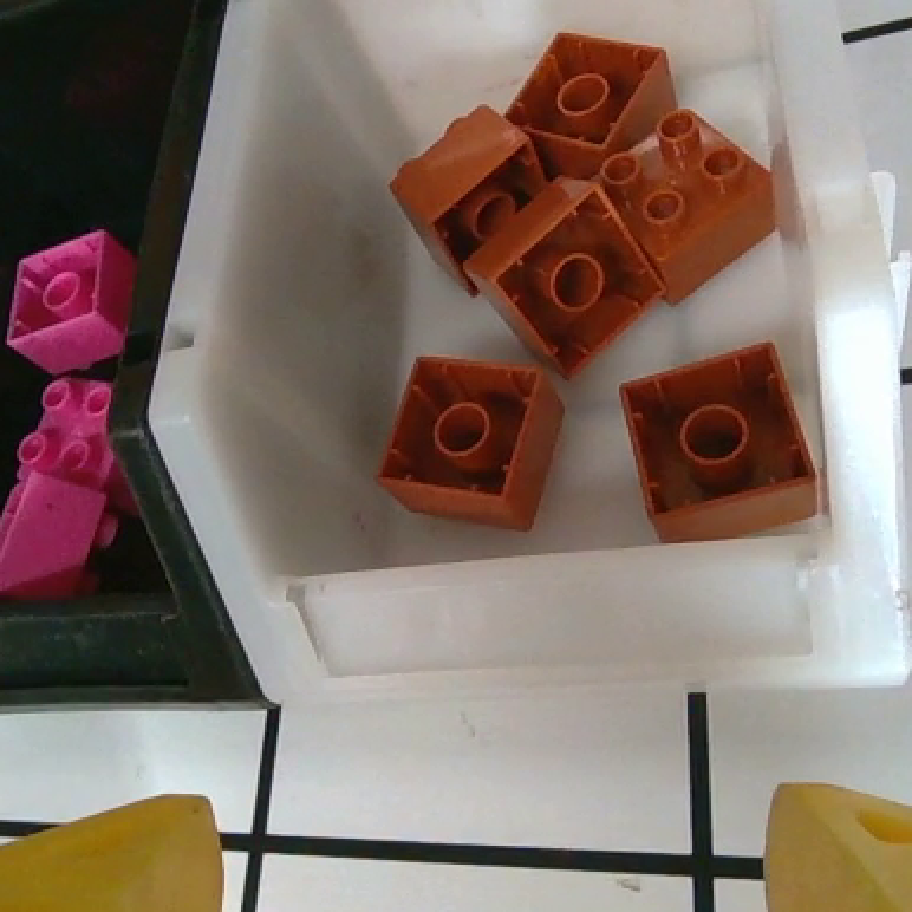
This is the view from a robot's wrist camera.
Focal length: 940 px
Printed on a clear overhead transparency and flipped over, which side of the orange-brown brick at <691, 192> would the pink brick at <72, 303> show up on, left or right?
Right.

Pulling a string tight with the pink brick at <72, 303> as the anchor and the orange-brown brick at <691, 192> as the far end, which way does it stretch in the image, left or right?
Right.

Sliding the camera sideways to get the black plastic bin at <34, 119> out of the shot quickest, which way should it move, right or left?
Right.

